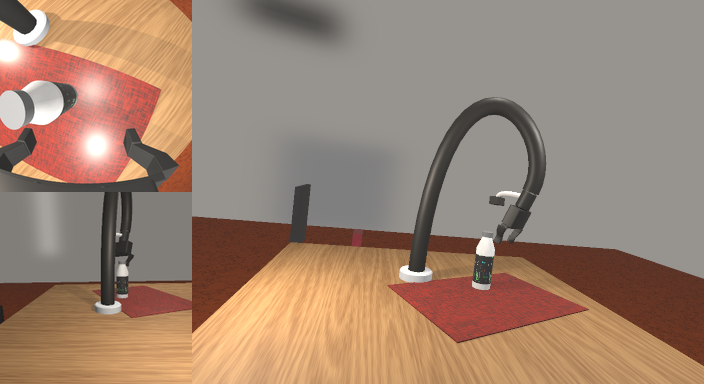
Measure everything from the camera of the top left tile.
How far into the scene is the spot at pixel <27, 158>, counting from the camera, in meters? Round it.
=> 0.23 m, roughly.
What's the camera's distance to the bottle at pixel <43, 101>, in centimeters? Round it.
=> It's about 10 cm away.
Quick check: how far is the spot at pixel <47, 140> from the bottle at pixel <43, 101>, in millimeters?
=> Around 170 mm, point to point.
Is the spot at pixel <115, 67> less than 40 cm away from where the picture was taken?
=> Yep
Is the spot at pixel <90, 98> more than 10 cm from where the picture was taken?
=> Yep
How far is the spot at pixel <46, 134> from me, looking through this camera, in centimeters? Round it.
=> It's roughly 23 cm from the lens.
